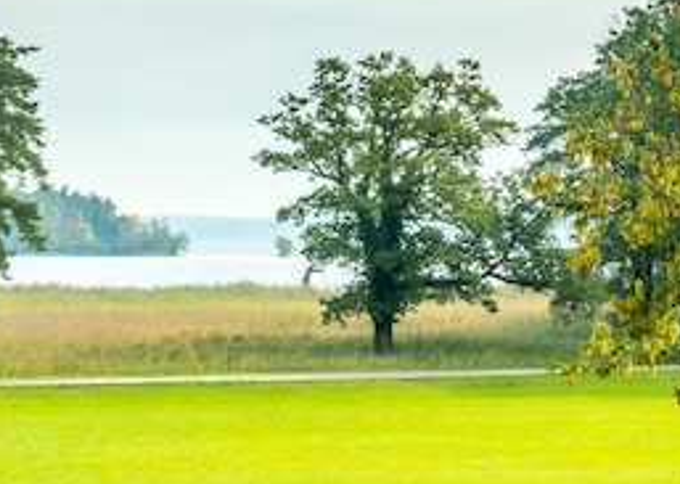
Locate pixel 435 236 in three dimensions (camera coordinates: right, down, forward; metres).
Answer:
(3.66, -0.20, 71.79)

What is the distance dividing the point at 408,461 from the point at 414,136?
39845 millimetres

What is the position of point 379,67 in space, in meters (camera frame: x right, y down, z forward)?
(1.53, -6.80, 72.77)

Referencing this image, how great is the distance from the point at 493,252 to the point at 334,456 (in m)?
39.2

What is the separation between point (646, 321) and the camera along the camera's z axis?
15698 millimetres

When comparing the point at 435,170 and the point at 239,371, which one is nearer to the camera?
the point at 239,371

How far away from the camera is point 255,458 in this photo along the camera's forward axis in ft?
112

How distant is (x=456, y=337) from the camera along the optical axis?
7861 centimetres

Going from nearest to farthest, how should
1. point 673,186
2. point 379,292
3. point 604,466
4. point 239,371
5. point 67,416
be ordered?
point 673,186
point 604,466
point 67,416
point 239,371
point 379,292

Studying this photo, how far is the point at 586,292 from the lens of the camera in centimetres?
7213

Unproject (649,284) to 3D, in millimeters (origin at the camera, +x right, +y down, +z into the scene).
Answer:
(2887, 398, 17497)

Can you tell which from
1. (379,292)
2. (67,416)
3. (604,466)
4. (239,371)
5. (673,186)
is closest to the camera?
(673,186)

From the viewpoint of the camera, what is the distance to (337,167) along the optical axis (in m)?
72.8

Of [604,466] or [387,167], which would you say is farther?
[387,167]

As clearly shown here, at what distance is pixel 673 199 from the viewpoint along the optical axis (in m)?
15.5

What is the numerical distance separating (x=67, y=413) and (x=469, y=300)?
31095 mm

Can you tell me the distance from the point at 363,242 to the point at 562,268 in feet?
25.5

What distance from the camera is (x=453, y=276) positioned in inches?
2853

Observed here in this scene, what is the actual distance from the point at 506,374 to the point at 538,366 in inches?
238

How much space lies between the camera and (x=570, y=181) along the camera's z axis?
634 inches

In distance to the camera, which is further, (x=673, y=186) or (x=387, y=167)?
(x=387, y=167)

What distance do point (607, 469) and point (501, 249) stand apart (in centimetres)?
4058

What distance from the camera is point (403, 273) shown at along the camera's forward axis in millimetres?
70691
